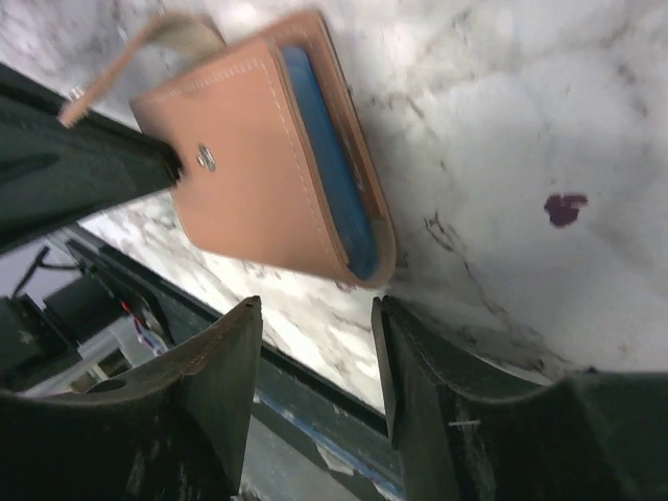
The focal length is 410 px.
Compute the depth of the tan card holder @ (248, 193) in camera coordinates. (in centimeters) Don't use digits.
thirteen centimetres

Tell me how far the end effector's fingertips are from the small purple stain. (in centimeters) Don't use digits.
nine centimetres

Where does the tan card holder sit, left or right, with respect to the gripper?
left

